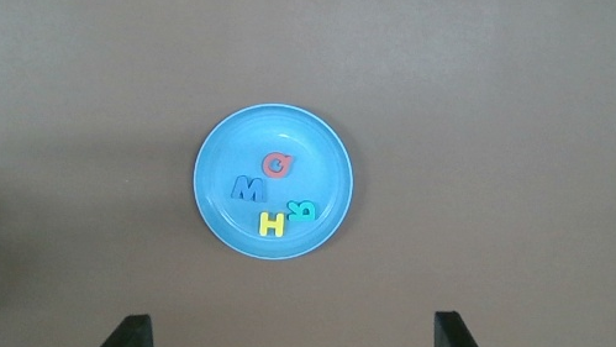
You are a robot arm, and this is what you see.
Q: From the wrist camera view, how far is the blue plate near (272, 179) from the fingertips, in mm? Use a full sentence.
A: The separation between the fingertips and the blue plate near (272, 179) measures 450 mm.
